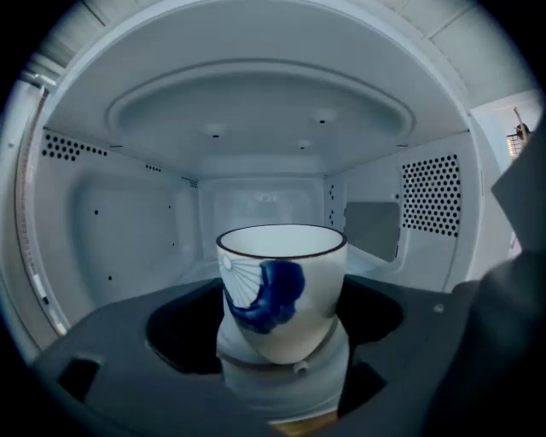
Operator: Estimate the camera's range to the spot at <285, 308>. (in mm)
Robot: 74 mm
